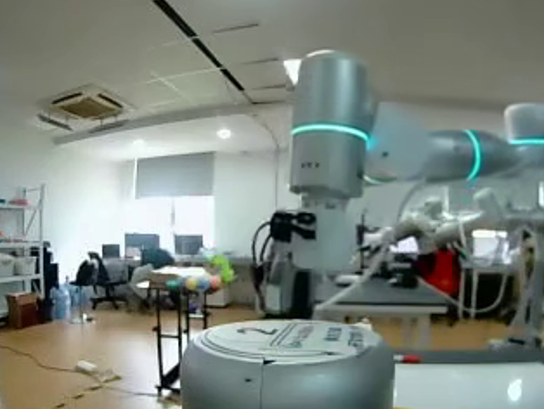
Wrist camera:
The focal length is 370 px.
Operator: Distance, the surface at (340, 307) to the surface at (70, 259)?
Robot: The straight-line distance between the surface at (340, 307) and the surface at (70, 259) is 4.77 metres.
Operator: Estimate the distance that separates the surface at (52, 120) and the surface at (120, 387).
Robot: The real-world distance between the surface at (52, 120) and the surface at (120, 387) is approximately 3.46 metres.
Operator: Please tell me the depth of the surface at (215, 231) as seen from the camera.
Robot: The surface at (215, 231) is at a depth of 5.18 metres.
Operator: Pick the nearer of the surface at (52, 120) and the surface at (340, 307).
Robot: Of the surface at (52, 120) and the surface at (340, 307), the camera is closer to the surface at (340, 307).
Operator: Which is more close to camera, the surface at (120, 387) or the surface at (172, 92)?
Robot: Checking the surface at (120, 387) against the surface at (172, 92), the one with less depth is the surface at (120, 387).
